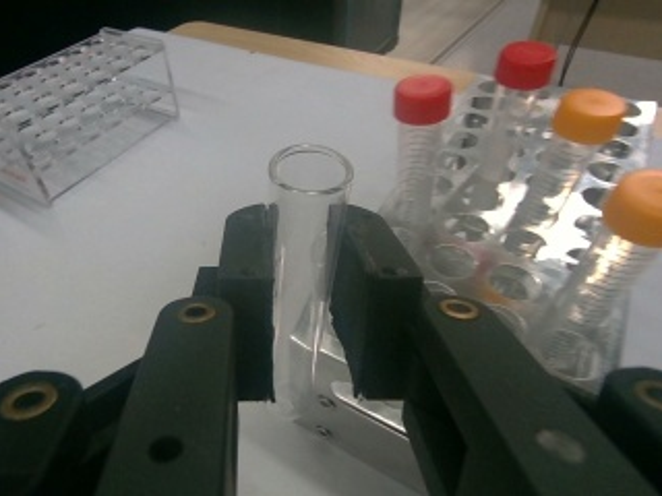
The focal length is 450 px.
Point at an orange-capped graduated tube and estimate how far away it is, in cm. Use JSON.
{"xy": [590, 112], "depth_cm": 15.2}
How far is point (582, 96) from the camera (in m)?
0.158
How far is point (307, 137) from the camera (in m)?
0.392
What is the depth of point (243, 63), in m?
0.514
